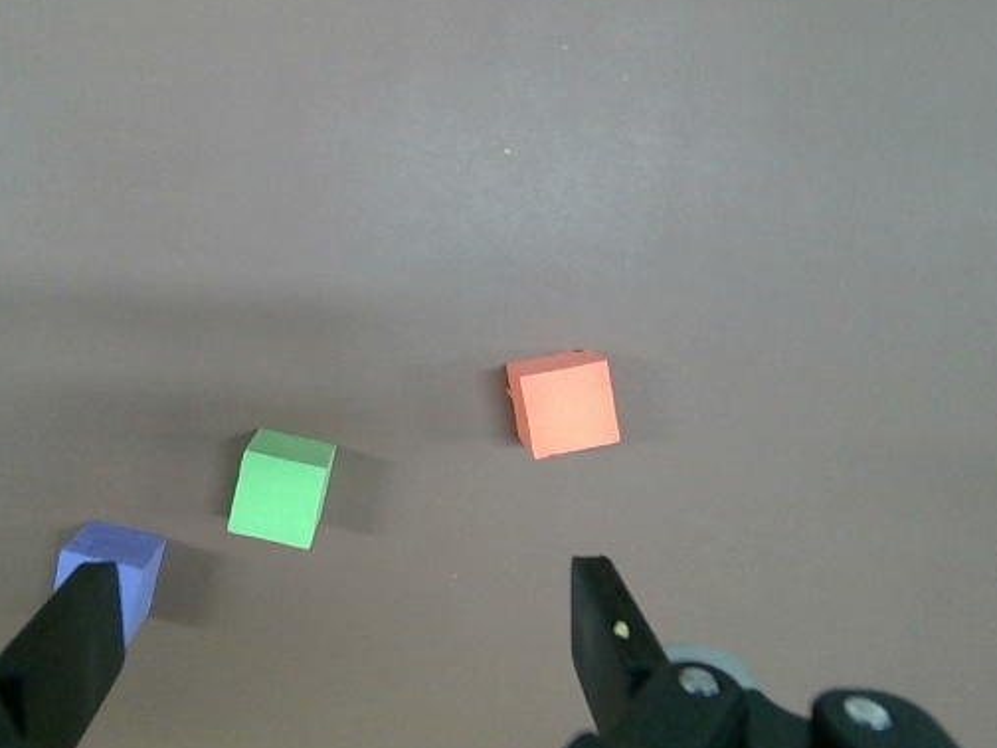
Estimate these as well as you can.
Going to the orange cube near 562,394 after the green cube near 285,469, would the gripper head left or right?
right
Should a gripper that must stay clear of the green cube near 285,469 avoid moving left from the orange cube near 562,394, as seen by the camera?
yes
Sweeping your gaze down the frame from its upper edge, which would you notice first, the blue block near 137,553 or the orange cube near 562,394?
the orange cube
